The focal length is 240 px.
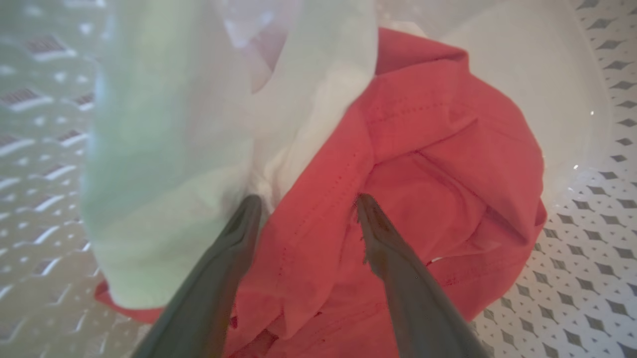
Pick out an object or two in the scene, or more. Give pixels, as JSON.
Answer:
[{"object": "red garment", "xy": [422, 149]}]

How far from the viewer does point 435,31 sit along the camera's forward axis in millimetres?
129

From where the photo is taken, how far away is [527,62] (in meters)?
0.13

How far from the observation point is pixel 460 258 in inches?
5.53
